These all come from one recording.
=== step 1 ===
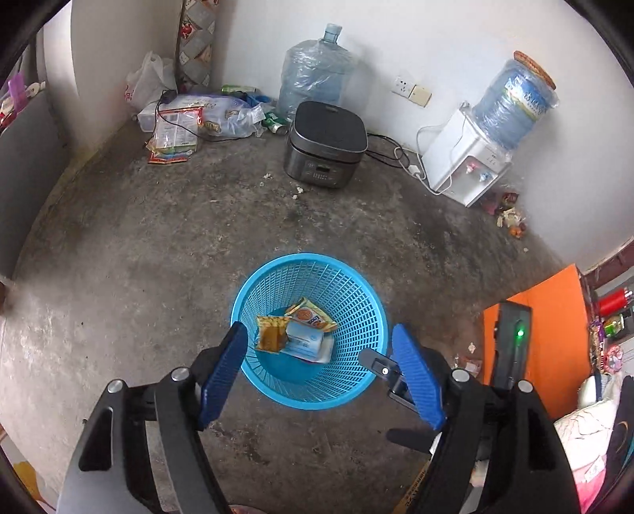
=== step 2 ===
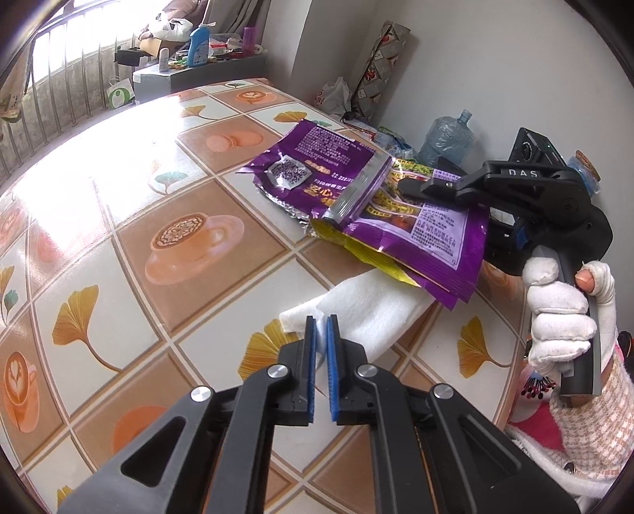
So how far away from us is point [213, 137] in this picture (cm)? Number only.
21.5
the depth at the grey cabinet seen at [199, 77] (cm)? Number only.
64.1
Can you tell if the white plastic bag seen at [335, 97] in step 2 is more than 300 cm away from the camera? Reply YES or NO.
NO
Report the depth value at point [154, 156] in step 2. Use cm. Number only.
18.3
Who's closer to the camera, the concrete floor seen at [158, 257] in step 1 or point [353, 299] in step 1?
point [353, 299] in step 1
